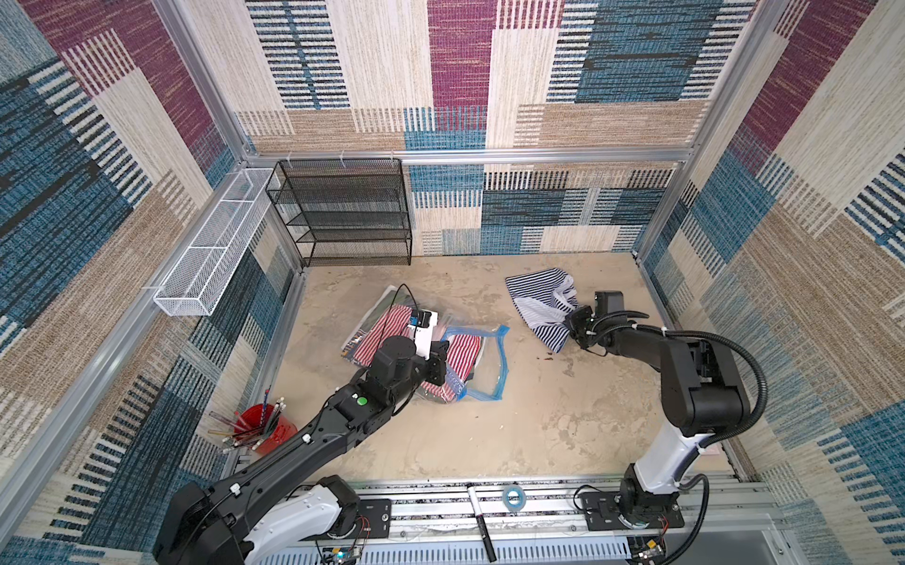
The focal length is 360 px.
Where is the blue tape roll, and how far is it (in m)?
(514, 497), 0.784 m
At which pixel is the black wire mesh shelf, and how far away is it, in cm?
(331, 207), 110.2 cm
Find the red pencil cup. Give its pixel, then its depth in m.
(262, 428), 0.801 m
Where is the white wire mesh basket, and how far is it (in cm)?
(196, 284), 71.7 cm
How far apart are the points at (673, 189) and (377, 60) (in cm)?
87.1
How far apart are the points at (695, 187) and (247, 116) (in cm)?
118.8
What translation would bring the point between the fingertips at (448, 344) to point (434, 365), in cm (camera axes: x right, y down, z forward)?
-2.5, 2.6, -9.9
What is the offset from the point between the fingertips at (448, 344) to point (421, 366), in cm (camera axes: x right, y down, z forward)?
-4.9, 2.5, -11.1
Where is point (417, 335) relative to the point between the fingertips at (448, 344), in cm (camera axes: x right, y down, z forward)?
-5.5, -3.3, -11.2
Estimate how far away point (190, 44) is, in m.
0.74
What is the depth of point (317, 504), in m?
0.60
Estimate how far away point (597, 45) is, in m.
0.78
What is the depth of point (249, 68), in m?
0.80
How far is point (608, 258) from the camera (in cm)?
124.7
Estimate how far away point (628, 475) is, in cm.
70.0
